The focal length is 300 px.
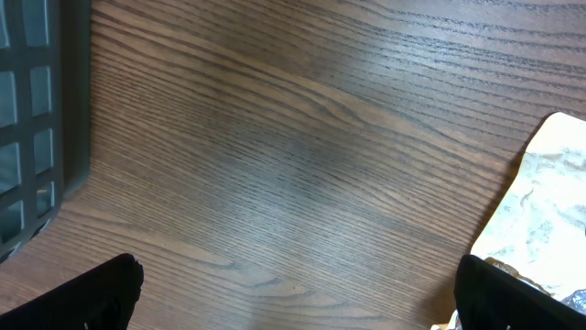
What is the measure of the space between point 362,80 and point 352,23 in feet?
0.106

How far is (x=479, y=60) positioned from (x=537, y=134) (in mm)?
58

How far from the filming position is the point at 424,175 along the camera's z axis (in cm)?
19.6

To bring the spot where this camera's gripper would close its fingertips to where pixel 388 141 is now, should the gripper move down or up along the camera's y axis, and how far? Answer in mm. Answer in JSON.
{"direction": "up", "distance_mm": 49}

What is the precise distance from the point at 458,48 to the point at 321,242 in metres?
0.156

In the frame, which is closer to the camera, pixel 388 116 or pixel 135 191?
pixel 388 116

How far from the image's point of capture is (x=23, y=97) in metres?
0.159

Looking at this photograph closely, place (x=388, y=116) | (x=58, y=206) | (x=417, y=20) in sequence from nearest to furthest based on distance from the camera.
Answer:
(x=417, y=20), (x=388, y=116), (x=58, y=206)

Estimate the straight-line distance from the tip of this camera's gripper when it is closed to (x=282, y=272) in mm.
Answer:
156

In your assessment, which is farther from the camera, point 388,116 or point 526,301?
point 388,116

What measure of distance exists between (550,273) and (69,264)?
0.391 metres

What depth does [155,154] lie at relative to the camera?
0.713ft

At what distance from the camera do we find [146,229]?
244 mm

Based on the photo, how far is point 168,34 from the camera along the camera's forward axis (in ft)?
0.608

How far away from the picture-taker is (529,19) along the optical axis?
0.157 meters

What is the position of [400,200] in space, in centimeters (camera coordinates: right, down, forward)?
(7.3, 2.4, 20.5)

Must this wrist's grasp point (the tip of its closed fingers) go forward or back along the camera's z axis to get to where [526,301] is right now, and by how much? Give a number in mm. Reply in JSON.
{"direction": "back", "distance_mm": 29}

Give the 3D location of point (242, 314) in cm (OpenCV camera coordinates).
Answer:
(-4.7, 13.4, 26.5)

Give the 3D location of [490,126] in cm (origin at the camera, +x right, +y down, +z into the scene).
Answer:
(11.9, -2.4, 17.9)

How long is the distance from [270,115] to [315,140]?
0.034m

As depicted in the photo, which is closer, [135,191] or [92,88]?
[92,88]

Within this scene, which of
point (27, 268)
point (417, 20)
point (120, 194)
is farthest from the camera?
point (27, 268)

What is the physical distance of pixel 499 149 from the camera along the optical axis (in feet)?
0.602

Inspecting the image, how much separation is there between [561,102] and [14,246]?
334mm

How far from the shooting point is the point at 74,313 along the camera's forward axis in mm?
67

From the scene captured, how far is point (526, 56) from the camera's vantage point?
16.3 centimetres

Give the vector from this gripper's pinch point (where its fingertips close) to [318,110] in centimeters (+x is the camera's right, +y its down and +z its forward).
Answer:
(1.6, -6.9, 9.5)
